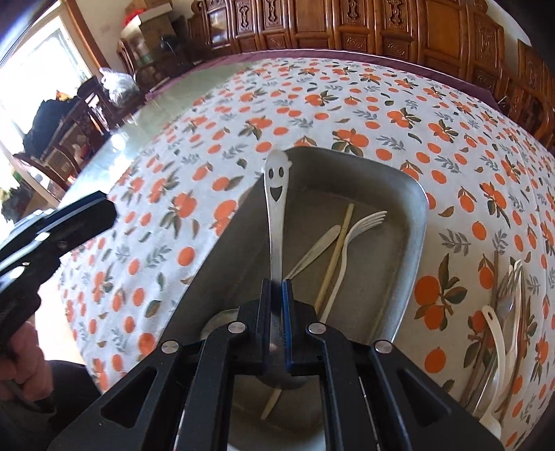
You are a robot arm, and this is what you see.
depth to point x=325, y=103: 29.0 centimetres
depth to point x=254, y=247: 18.0 centimetres
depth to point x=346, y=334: 13.9 centimetres
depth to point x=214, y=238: 20.5 centimetres
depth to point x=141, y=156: 34.3 centimetres
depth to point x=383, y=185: 15.1 centimetres
